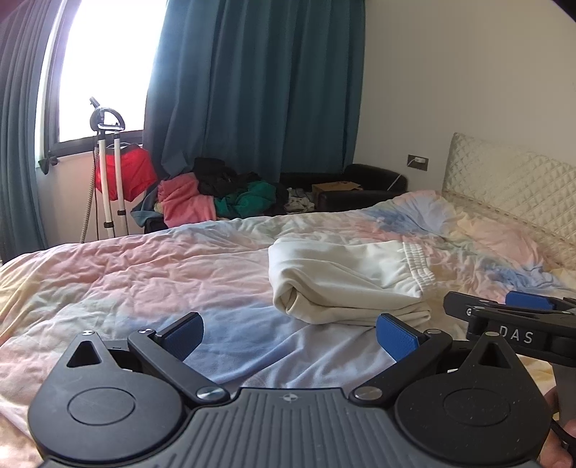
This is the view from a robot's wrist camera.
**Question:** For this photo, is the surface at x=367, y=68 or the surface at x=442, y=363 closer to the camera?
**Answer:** the surface at x=442, y=363

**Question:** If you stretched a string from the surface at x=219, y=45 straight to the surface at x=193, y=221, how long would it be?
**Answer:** around 120 cm

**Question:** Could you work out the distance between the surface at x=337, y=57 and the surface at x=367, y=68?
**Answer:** around 28 cm

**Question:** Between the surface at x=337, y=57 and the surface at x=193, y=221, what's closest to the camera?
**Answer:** the surface at x=193, y=221

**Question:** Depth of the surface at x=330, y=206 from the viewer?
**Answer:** around 138 cm

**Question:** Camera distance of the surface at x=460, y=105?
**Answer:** around 122 cm

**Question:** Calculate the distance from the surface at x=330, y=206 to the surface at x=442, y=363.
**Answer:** around 133 cm

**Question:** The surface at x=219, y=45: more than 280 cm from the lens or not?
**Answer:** no

